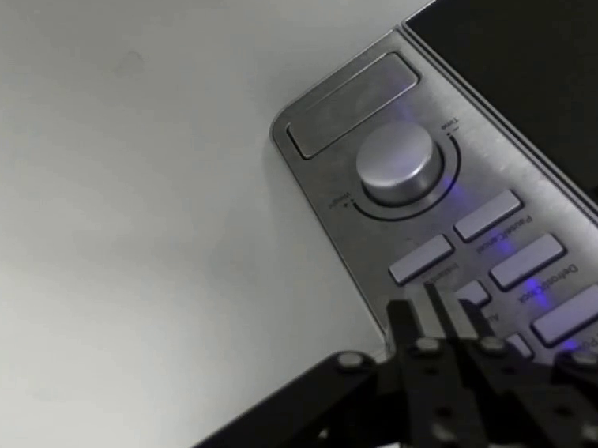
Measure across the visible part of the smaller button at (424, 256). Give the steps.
Actual span ≈ 2.2 cm
Opposite edges: (393, 276), (448, 242)
Apparent span = √((448 - 393)² + (276 - 242)²) = 65 px
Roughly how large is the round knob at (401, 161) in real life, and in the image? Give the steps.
Actual span ≈ 2.9 cm
Opposite edges: (362, 181), (435, 145)
Apparent span = √((435 - 362)² + (181 - 145)²) = 81 px
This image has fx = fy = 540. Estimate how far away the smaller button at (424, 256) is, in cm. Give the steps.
Depth = focal length · actual span / apparent span = 540 · 2.2 / 65 = 18.3 cm
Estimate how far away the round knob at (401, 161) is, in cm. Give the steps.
Depth = focal length · actual span / apparent span = 540 · 2.9 / 81 = 19.3 cm
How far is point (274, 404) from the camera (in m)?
0.106
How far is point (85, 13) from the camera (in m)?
0.205
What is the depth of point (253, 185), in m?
0.299
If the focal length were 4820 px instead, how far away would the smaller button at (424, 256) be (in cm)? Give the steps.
Depth = focal length · actual span / apparent span = 4820 · 2.2 / 65 = 163.1 cm
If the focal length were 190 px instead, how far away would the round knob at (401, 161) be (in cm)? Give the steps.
Depth = focal length · actual span / apparent span = 190 · 2.9 / 81 = 6.8 cm
